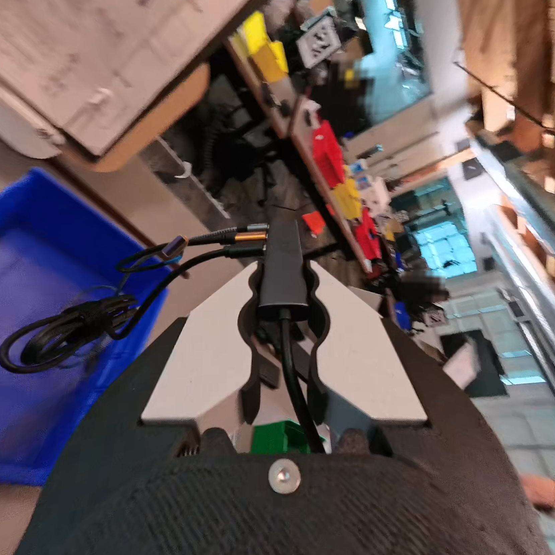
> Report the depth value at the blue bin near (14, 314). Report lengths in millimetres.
About 350 mm from the camera.
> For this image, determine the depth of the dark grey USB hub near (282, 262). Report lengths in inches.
Looks like 5.3 in.
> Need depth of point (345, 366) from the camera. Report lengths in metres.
That's 0.074 m.
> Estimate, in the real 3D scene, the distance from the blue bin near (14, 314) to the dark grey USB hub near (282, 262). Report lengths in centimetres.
The distance is about 40.3 cm.
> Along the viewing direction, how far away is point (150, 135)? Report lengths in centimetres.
I'd estimate 40.1 cm.
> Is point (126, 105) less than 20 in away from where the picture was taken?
yep
